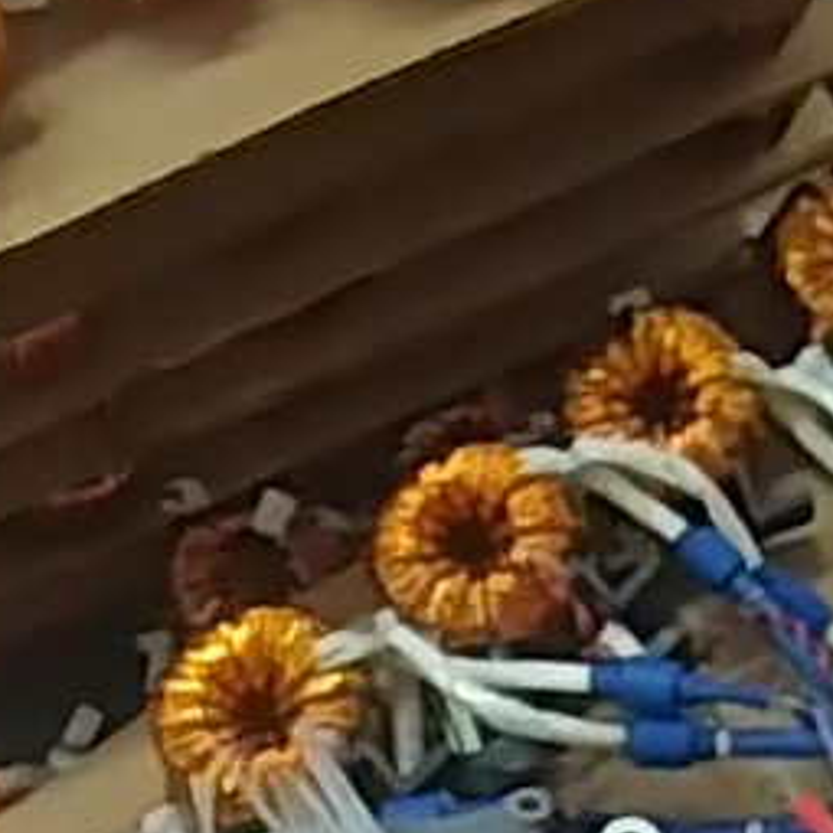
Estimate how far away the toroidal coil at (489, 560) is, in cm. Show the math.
Edges: (369, 547), (582, 547)
Actual span ≈ 6.1 cm
Span in the image = 582 - 369 = 213 px
Focal length ≈ 2150 px
Distance from the camera = focal length × actual span / span in the image = 2150 × 6.1 / 213 = 61.6 cm
